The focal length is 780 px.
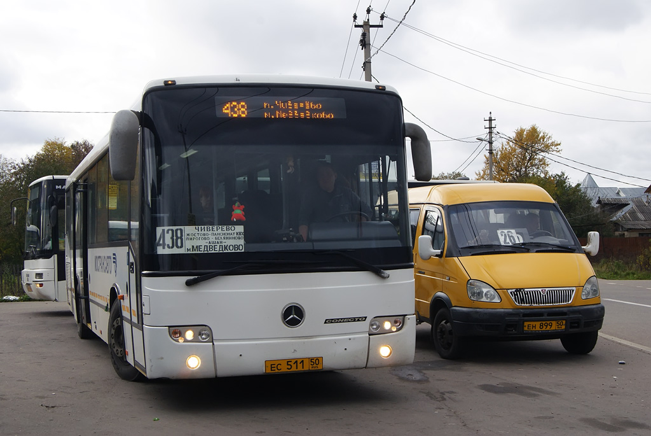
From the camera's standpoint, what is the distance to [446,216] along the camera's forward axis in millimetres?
10867

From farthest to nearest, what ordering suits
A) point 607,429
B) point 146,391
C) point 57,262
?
point 57,262, point 146,391, point 607,429

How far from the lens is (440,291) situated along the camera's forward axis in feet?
34.8

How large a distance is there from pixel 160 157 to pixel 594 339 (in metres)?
6.51

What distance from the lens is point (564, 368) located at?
9609mm

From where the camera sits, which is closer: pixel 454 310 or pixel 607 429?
pixel 607 429

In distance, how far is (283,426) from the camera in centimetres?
649

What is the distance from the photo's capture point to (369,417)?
6.86 meters

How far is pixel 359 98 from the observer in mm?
7410

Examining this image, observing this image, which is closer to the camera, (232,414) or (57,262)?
(232,414)

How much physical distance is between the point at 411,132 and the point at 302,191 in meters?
1.37

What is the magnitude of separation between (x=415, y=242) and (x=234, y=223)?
17.8 ft

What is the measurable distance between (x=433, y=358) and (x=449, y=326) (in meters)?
0.50

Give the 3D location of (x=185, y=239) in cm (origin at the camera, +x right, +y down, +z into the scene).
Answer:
(-121, 18, 672)

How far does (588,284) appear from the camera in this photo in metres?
9.98

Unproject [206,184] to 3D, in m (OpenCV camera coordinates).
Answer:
(-1.04, -0.30, 6.81)

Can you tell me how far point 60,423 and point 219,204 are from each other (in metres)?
2.35

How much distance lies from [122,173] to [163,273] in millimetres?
942

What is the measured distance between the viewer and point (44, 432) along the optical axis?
6.42 metres

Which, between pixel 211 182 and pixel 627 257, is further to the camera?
pixel 627 257

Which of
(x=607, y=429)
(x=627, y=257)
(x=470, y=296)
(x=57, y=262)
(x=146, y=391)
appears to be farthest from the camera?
(x=627, y=257)

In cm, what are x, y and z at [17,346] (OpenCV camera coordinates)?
(-486, 203, 1226)

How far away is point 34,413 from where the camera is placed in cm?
720
